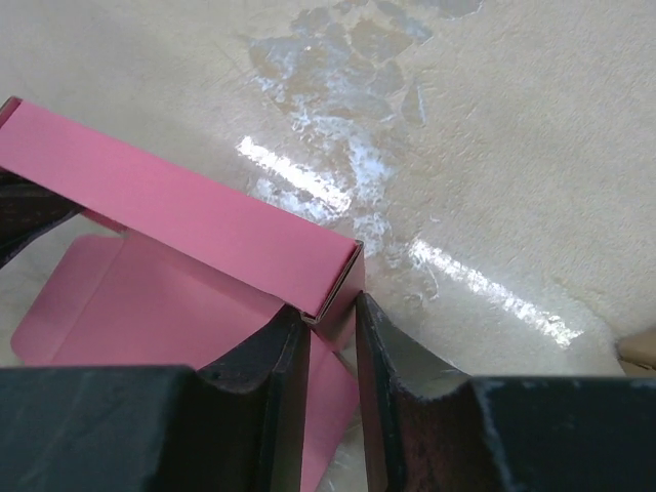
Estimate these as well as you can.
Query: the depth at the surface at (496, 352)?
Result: 16.8cm
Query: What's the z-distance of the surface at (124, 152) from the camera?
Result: 12.3cm
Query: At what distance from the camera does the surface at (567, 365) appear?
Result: 16.2cm
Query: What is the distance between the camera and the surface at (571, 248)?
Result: 16.8cm
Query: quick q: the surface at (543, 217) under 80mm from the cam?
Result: No
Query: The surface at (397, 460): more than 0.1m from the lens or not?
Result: No
